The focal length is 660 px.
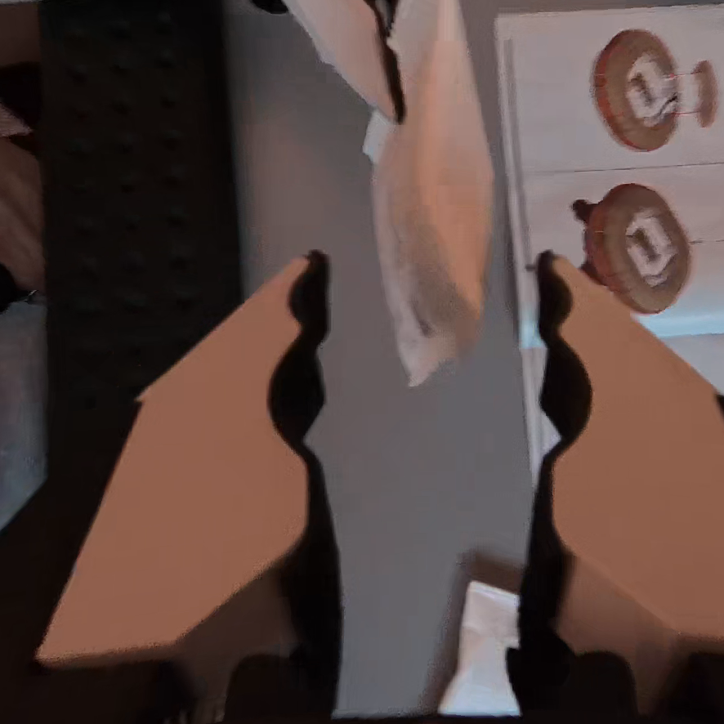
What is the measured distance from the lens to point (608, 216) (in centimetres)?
33.8

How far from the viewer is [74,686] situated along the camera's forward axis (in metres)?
0.066

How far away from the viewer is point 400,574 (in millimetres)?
338

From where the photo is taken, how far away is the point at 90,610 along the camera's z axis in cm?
7.2

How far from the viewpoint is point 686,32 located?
344 mm

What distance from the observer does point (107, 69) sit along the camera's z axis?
0.361 metres

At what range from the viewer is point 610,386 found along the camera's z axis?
0.091 metres

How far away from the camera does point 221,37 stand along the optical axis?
1.211 ft
